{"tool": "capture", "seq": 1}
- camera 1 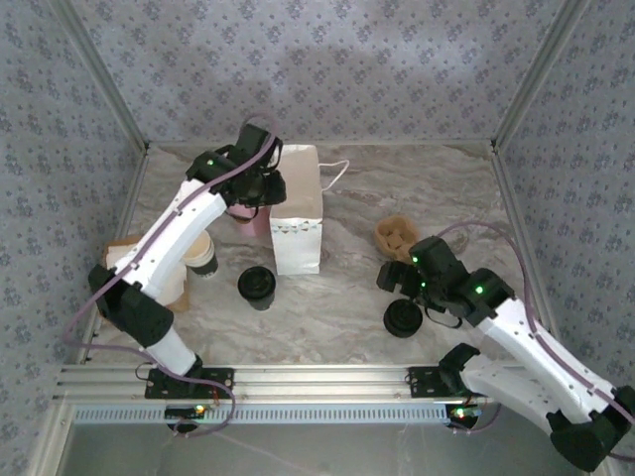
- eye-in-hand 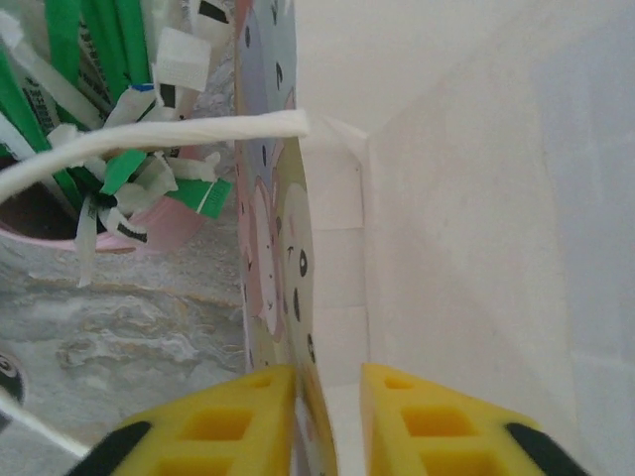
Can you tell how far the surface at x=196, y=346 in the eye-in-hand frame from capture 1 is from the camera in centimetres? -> I'd say 32.2 centimeters.
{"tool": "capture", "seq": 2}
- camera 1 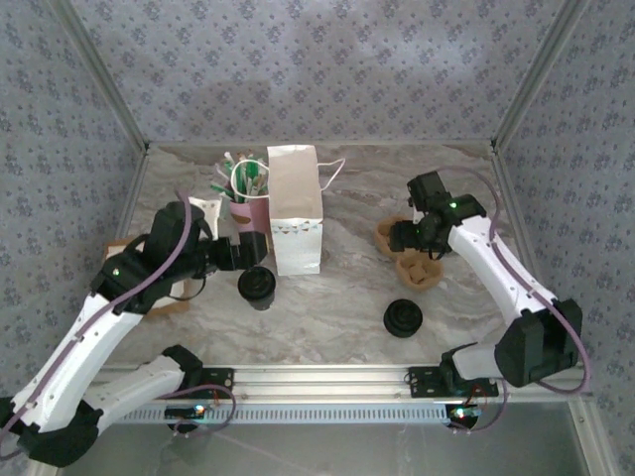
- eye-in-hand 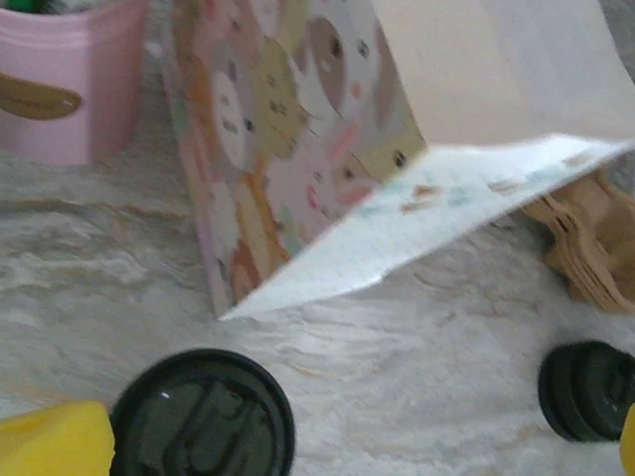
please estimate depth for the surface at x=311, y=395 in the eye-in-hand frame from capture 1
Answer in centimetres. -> Looks like 8.2 centimeters.
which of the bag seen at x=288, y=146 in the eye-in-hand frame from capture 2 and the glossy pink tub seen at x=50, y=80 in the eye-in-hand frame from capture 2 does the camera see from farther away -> the glossy pink tub
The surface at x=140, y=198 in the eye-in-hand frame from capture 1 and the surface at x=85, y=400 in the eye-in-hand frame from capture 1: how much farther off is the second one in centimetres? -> It's 17.1 centimeters farther away.
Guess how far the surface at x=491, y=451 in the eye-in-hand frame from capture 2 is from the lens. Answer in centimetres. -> It's roughly 41.8 centimeters from the lens.
